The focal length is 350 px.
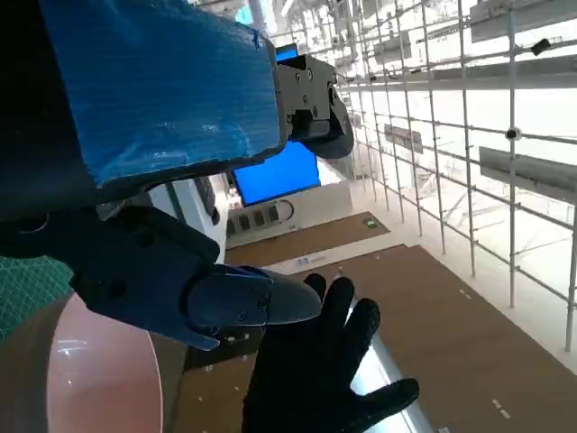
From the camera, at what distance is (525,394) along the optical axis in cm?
196.7

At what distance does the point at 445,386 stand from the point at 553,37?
221.0cm

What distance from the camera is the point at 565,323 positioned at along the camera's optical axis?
7.934ft

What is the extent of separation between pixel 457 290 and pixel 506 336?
0.576 metres

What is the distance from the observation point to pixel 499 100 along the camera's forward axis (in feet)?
8.916

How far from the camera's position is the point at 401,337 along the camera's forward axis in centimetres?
256.3

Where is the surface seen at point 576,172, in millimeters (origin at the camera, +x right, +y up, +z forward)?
(1881, 300, 2277)

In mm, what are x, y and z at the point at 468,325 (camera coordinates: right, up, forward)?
(1304, -766, 2529)

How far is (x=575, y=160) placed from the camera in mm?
2258

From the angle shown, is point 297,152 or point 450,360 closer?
point 297,152

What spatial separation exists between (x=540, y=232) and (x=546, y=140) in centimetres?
75.7

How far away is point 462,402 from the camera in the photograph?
200.6 cm

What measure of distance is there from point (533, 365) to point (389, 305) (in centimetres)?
103.4

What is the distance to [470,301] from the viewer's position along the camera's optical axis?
108.28 inches

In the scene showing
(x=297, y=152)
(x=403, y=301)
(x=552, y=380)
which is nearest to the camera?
(x=297, y=152)

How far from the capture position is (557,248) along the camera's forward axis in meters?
2.597

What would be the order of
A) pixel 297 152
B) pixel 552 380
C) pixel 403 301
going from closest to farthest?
pixel 297 152 < pixel 552 380 < pixel 403 301

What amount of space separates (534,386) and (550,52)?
78.68 inches

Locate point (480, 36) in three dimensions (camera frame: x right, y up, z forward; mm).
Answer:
(1468, 1382, 2654)

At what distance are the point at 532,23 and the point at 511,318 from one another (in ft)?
6.533

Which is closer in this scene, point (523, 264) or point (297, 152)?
point (297, 152)

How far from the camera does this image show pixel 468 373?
85.30 inches

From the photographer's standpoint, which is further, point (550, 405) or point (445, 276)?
point (445, 276)
